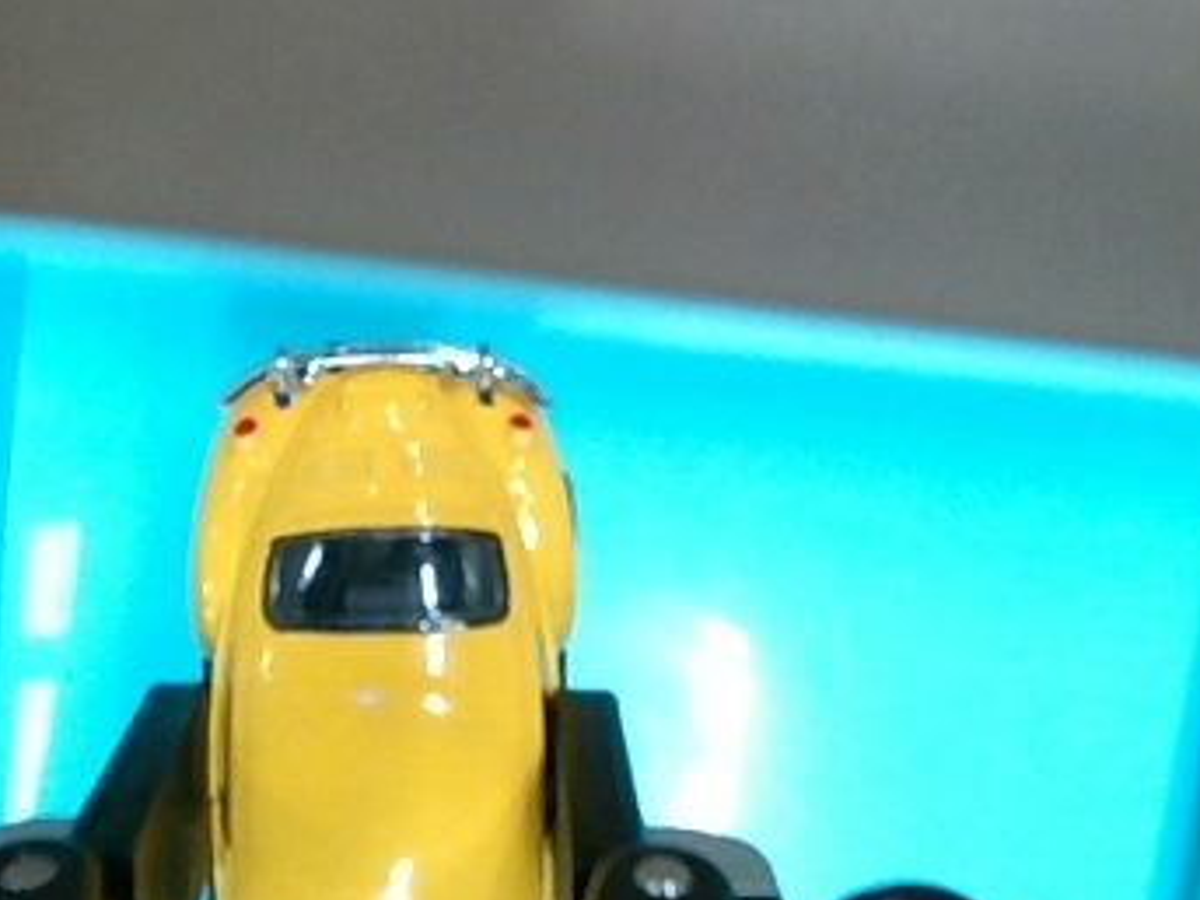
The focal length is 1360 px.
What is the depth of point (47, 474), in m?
0.325
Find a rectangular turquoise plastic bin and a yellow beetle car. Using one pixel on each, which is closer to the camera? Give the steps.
Rectangular turquoise plastic bin: pixel (1187, 663), depth ≈ 32.1 cm
Yellow beetle car: pixel (386, 541), depth ≈ 14.9 cm
Depths: 14.9 < 32.1
Answer: yellow beetle car
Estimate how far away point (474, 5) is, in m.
0.310
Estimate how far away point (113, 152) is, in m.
0.317
